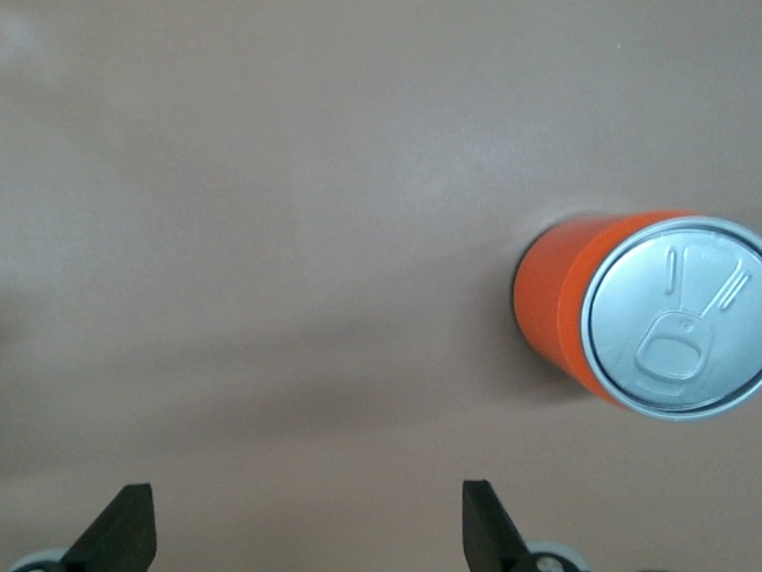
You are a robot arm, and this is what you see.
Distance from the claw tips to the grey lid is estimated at 38 cm.
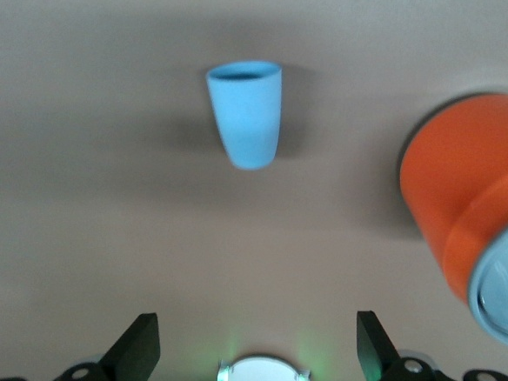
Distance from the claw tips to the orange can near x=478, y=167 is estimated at 23 cm.
